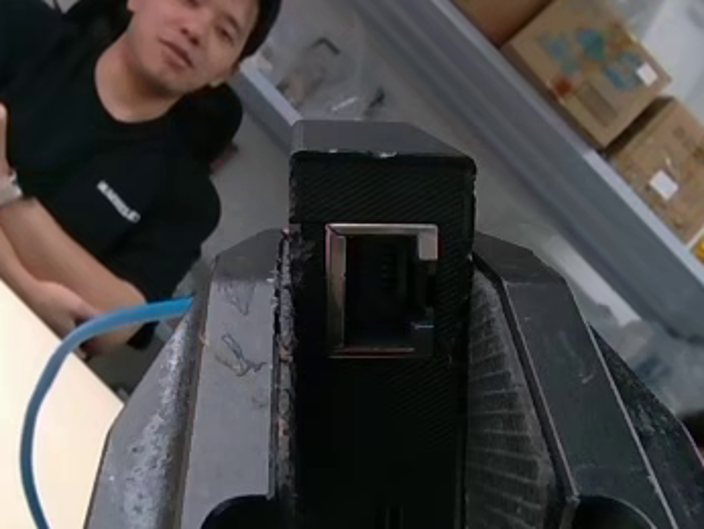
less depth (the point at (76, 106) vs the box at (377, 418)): The box at (377, 418)
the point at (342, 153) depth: 8.8 centimetres
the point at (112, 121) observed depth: 102.9 centimetres
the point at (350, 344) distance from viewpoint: 8.9 centimetres
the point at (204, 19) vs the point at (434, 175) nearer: The point at (434, 175)
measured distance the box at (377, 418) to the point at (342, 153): 2.9 centimetres
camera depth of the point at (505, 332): 7.9 centimetres
